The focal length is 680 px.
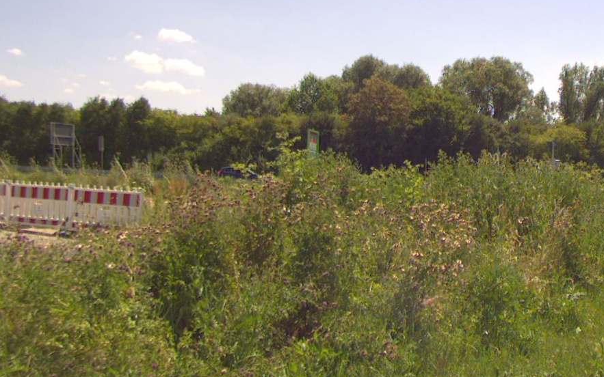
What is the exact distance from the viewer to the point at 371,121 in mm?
61044

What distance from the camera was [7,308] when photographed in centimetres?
447

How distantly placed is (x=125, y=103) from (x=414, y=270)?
235ft

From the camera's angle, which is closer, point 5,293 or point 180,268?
point 5,293

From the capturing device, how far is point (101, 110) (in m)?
71.4

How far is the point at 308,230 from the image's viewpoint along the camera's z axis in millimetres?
5351

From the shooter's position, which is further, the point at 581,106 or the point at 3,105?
the point at 3,105

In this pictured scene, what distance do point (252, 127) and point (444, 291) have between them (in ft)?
207

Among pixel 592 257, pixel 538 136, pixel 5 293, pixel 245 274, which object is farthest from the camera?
pixel 538 136

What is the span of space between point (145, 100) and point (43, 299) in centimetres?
6946

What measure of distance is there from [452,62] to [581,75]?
14706 millimetres

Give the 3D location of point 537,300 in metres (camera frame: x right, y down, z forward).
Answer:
(2.30, 1.05, 6.39)

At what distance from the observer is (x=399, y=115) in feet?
202

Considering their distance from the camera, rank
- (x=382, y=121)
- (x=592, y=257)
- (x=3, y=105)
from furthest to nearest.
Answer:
(x=3, y=105), (x=382, y=121), (x=592, y=257)

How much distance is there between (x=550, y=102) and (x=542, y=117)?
10654mm

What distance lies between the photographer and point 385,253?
6539mm

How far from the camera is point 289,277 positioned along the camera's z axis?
208 inches

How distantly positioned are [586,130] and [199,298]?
2411 inches

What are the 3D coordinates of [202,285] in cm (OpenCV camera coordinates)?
(-61, 59, 437)

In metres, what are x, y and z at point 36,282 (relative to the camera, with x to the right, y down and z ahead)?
(-1.51, 0.52, 4.14)

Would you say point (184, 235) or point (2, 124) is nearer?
point (184, 235)

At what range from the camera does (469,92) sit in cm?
7601

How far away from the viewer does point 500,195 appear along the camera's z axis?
8898mm
